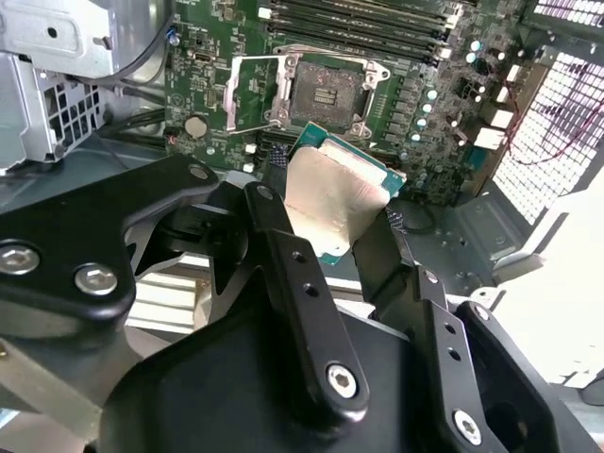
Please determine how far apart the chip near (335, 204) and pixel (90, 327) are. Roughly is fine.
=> 102 millimeters
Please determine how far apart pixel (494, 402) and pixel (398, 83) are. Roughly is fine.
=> 293 millimeters
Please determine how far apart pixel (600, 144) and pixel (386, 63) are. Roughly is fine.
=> 171 millimeters
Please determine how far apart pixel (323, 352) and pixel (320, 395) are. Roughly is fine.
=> 9 millimeters
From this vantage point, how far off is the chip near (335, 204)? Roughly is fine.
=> 147 millimeters
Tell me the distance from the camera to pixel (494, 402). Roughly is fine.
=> 93 millimeters
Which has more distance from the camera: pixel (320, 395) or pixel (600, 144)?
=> Pixel (600, 144)
